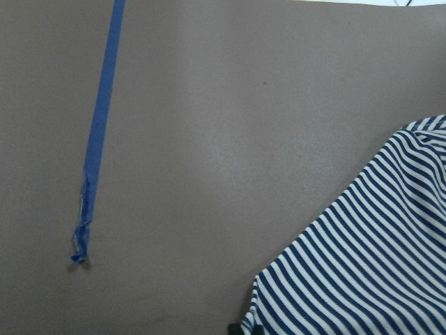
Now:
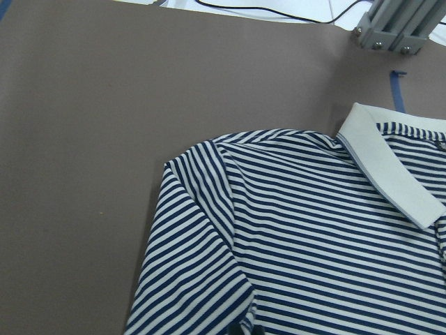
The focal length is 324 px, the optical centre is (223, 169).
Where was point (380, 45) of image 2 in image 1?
out of view
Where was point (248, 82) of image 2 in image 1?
out of view
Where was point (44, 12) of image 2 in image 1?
[225, 41]
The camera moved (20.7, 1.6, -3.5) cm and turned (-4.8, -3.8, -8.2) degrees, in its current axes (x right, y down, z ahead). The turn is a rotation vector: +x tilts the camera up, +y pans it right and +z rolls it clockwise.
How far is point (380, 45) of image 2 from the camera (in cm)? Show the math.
Same point in image 1: out of view, so can't triangulate
Depth by eye ~ 33.5 cm
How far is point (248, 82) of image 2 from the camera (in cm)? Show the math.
Same point in image 1: out of view, so can't triangulate
Depth by eye ~ 29.7 cm
